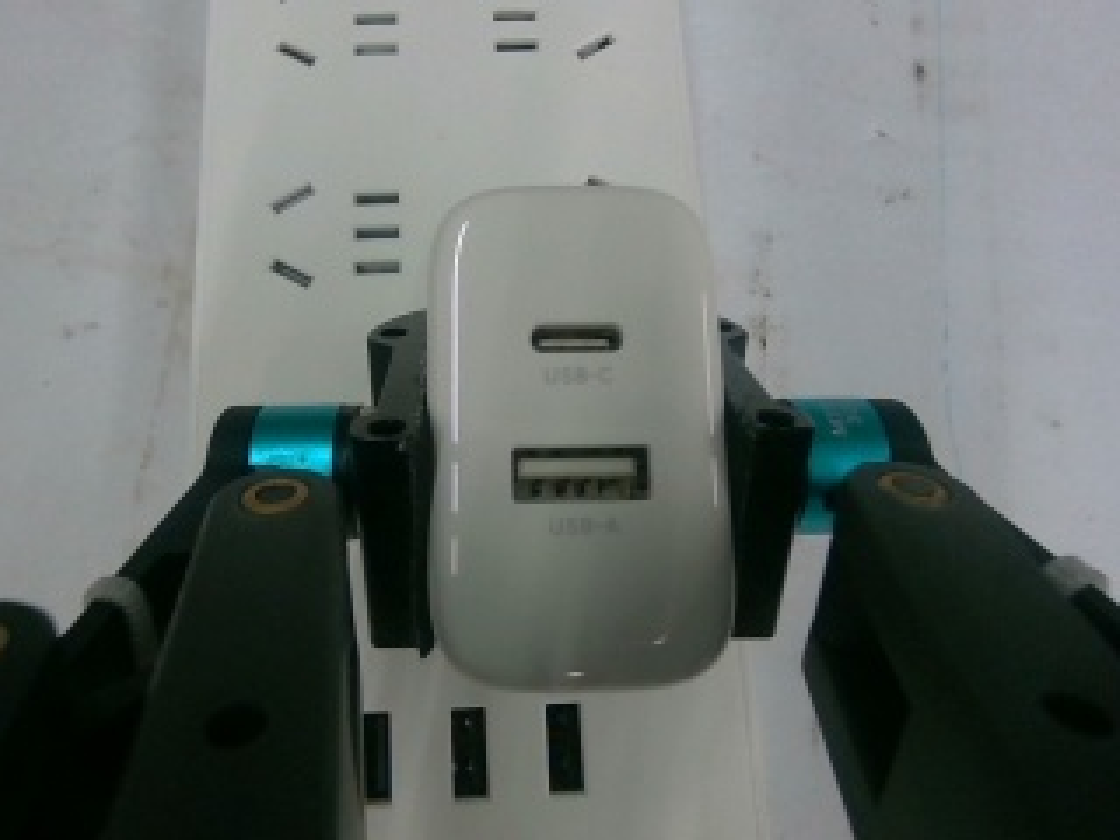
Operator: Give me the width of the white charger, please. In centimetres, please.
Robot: ~3.3 cm
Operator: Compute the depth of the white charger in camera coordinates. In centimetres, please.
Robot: ~8.5 cm
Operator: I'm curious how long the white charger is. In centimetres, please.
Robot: ~5.9 cm
